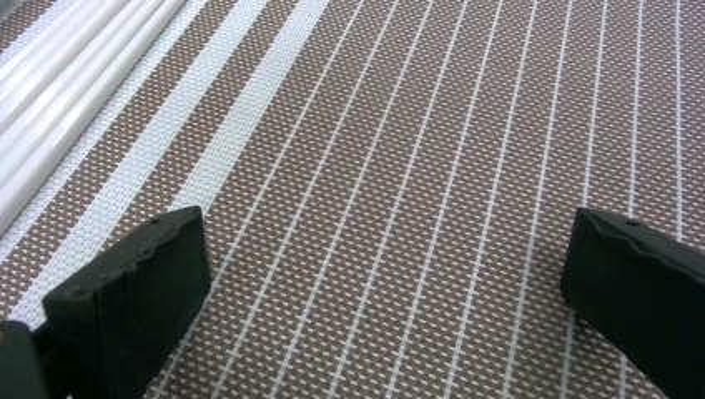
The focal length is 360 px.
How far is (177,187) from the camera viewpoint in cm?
10.7

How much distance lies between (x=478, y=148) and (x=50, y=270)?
0.13m

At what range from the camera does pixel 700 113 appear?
4.58 inches

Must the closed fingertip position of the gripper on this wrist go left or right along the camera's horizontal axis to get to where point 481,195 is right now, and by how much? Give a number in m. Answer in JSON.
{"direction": "right", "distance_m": 0.029}

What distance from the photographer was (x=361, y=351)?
8.7 cm

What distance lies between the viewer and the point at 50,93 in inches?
4.63

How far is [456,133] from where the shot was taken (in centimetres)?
11.4

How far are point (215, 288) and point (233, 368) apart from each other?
0.02m

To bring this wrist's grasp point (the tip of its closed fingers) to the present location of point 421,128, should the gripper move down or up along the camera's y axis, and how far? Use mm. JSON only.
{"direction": "up", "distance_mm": 29}

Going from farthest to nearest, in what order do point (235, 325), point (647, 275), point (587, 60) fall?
point (587, 60) > point (235, 325) > point (647, 275)

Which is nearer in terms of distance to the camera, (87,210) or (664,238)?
(664,238)

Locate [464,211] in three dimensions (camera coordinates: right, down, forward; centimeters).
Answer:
(3.2, 0.4, 10.3)

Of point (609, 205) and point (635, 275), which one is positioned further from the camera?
point (609, 205)

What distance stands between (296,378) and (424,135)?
0.08m

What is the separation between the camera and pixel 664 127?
0.11 m

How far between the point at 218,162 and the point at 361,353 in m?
0.07

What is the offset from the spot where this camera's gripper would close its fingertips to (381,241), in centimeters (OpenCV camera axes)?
(-0.1, 0.5, -1.3)

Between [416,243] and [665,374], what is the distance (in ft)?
0.18

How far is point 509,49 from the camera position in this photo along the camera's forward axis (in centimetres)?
12.9

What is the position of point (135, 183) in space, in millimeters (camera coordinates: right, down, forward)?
(-64, -5, 107)

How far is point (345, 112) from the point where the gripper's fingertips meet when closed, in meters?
0.04

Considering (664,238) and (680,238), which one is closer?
(664,238)

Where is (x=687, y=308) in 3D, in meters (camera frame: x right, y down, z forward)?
(0.054, 0.018, 0.058)

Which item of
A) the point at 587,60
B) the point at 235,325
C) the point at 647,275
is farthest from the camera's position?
the point at 587,60

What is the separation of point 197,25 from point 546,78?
0.418 ft

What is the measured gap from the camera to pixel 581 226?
3.01 inches

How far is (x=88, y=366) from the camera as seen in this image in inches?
2.10
